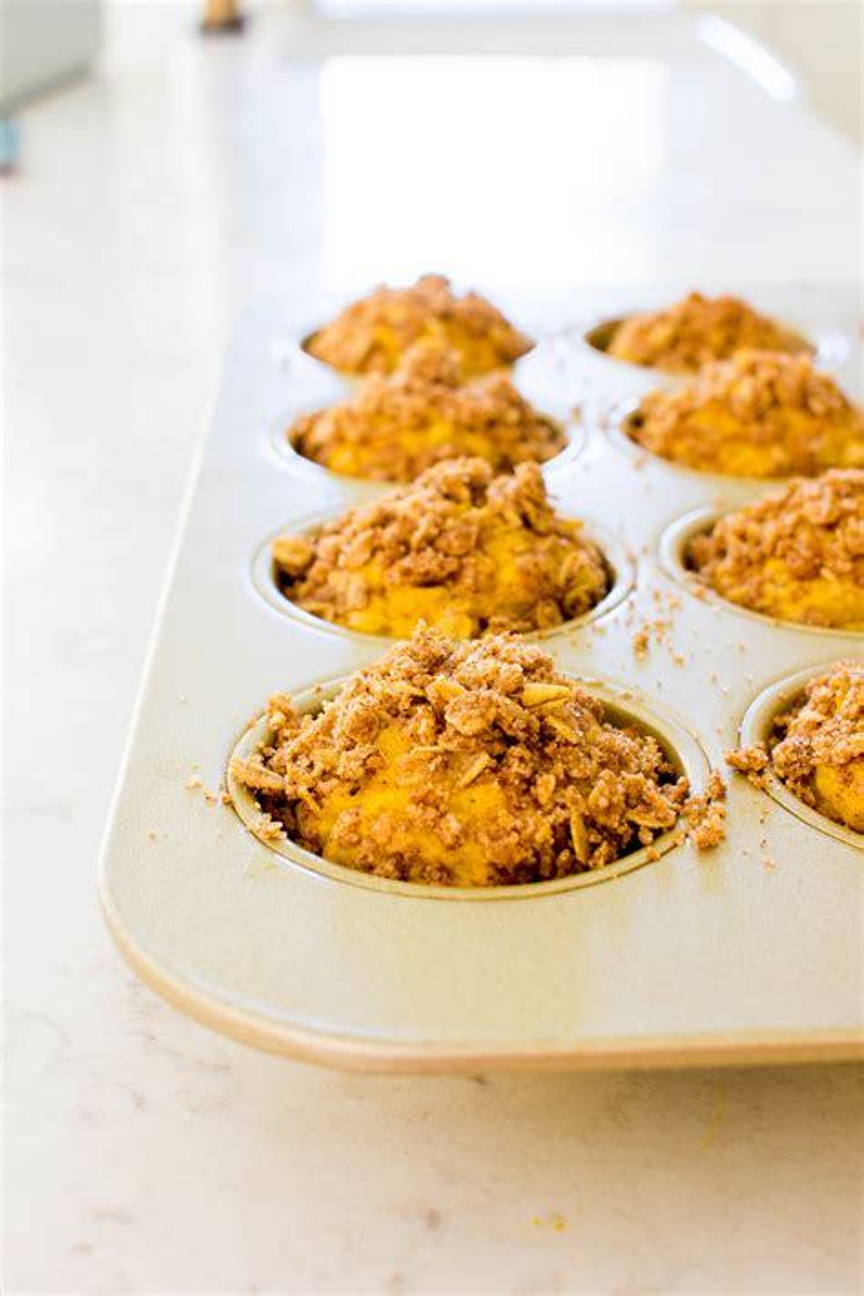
The muffin cup well at (627, 863) is at a depth of 336 mm.
The depth of the spot at (432, 828) is 340 mm.
In camera coordinates, the spot at (761, 471) has a depth of 466 mm.
Relative to the camera, the spot at (449, 549) sits at a depth of 408 mm.
The camera is separated from the spot at (334, 879) by 332 mm.
